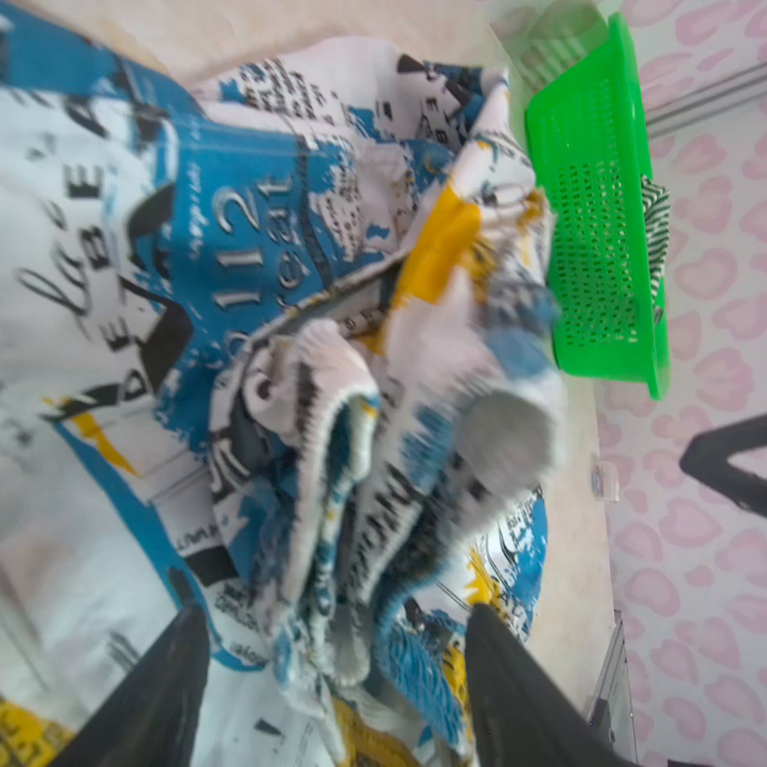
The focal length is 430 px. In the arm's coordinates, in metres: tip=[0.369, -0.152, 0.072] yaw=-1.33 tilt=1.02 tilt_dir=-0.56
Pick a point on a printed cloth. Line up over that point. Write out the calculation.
Printed cloth: at (211, 307)
Going straight down, the gripper lands at: (281, 613)
Gap right in the picture ≈ -0.003 m
Gap up in the picture ≈ 0.078 m
Picture right, in the arm's axes = (cos(yaw), sin(yaw)) = (cos(-1.33), sin(-1.33)) = (0.238, -0.971)
Picture up, in the arm's axes = (-sin(yaw), cos(yaw)) = (0.971, 0.238)
Move = gap right × picture right + gap up × picture up = -0.003 × (0.238, -0.971) + 0.078 × (0.971, 0.238) = (0.075, 0.021) m
New position = tip + move = (0.369, -0.152) + (0.075, 0.021) = (0.444, -0.131) m
Distance to move = √(0.075² + 0.021²) = 0.078 m
Lined up before the move (within 0.02 m)? 0.078 ≥ 0.02, so no
